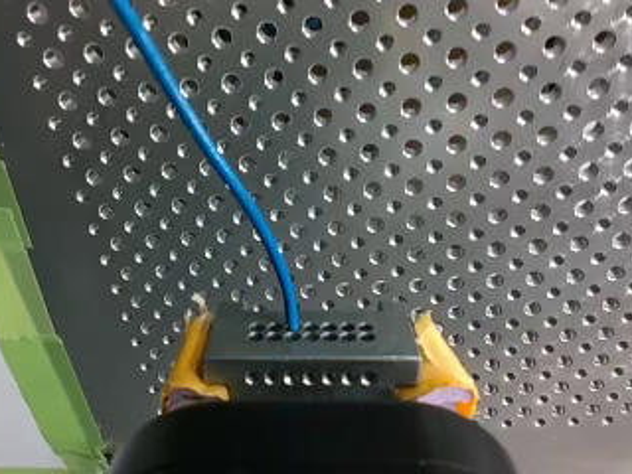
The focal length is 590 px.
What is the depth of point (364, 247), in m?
0.314
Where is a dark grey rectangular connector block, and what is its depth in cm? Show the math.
Position in the image: (350, 358)
Edges: (206, 351), (417, 351)
Apparent size = 417 - 206 = 211 px
Actual size ~ 4.1 cm
Distance from the camera = focal length * actual size / apparent size = 590 * 4.1 / 211 = 11.5 cm
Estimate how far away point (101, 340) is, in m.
0.366
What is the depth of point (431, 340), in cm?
12.3
